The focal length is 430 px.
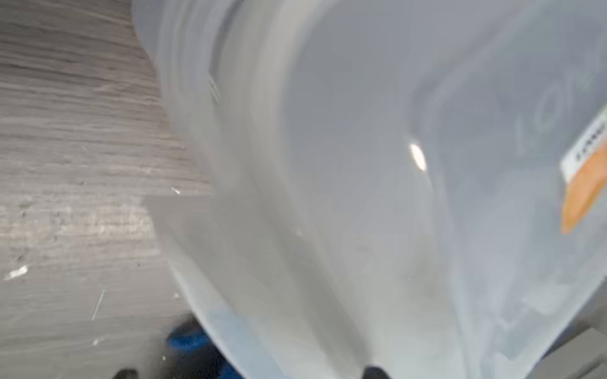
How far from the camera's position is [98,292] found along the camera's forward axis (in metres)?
0.164

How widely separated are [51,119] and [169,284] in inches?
3.37

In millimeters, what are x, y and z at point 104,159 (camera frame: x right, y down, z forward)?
(-71, -10, 142)

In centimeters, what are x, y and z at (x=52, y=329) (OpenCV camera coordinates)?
(-9.9, 5.2, 15.9)

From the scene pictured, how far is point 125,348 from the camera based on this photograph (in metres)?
0.184

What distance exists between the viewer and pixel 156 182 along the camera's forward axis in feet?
0.518

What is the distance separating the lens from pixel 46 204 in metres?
0.137

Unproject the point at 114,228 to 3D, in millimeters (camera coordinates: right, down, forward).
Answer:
(-73, 14, 156)

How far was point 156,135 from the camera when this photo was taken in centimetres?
14.9

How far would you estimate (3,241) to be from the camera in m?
0.134

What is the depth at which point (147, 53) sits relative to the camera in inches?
5.32

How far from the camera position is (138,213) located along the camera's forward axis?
0.159m

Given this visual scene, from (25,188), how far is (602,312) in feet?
2.059

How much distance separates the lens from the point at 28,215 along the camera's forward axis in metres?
0.135
